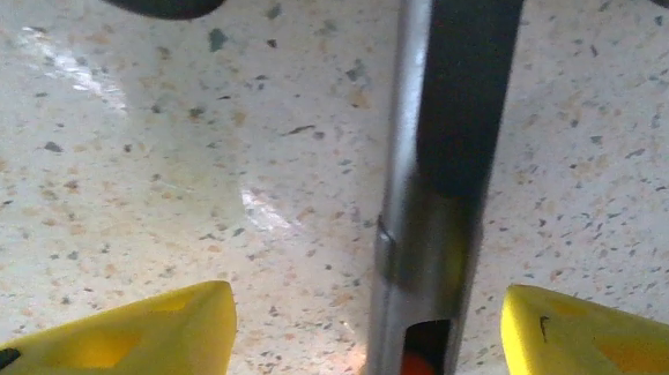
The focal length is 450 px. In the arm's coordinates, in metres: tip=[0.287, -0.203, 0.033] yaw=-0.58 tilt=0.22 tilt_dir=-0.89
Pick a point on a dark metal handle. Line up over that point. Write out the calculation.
Dark metal handle: at (424, 248)
Going straight down, the gripper lands at: (359, 279)
Error right in the picture ≈ 0.011 m
Error up in the picture ≈ 0.016 m
Picture right, in the arm's axes = (cos(yaw), sin(yaw)) = (cos(-0.58), sin(-0.58)) = (0.836, -0.548)
Picture up, in the arm's axes = (-sin(yaw), cos(yaw)) = (0.548, 0.836)
Move = error right · picture right + error up · picture up = 0.011 · (0.836, -0.548) + 0.016 · (0.548, 0.836) = (0.018, 0.007) m
Target = tip + move = (0.287, -0.203) + (0.018, 0.007) = (0.305, -0.196) m
Distance to move = √(0.018² + 0.007²) = 0.019 m
Lined up before moving (within 0.02 m)? 0.019 < 0.02, so yes
